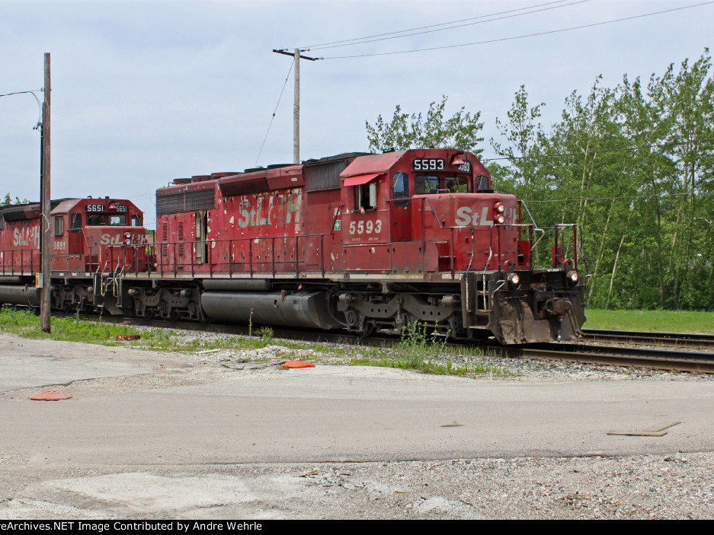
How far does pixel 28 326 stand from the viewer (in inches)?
808

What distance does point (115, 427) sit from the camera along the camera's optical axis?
6.93m

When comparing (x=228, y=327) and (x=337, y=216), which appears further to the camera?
(x=228, y=327)

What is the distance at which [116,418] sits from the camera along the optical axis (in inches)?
287

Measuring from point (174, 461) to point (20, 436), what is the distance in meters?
1.73

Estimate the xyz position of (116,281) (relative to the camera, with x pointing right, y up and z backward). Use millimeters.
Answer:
(-7485, -452, -22615)

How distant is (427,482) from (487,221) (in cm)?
900

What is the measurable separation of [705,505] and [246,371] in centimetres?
752

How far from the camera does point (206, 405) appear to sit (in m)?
7.98

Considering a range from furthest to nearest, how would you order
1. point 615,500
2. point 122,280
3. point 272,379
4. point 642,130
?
point 642,130, point 122,280, point 272,379, point 615,500

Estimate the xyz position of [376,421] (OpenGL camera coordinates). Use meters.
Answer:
(0.19, -1.52, -7.19)

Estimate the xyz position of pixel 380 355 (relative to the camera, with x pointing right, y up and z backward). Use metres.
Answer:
(0.43, -1.61, -13.30)

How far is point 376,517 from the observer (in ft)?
15.2

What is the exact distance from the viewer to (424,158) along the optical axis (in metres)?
14.4

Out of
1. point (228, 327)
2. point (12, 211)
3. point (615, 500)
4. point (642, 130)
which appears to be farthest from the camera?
point (642, 130)

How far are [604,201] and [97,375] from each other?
29245mm

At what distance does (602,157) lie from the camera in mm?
35830

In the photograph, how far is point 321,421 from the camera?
7168 millimetres

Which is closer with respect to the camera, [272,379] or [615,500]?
[615,500]

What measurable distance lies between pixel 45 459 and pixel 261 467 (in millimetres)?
1763

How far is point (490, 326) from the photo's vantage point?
12.6m

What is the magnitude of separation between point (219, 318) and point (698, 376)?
40.0ft

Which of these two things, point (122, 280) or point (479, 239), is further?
point (122, 280)
